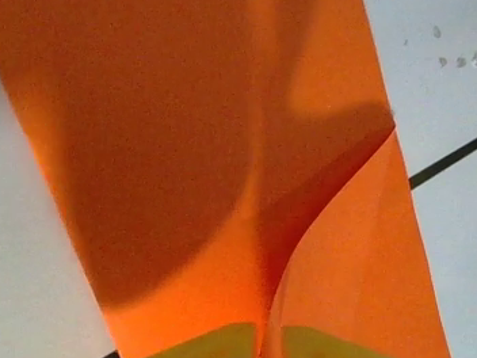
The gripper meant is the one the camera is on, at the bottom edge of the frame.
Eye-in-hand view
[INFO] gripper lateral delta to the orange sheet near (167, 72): left 0.019m
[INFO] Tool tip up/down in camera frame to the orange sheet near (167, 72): up
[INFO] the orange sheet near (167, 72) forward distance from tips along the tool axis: 0.031m
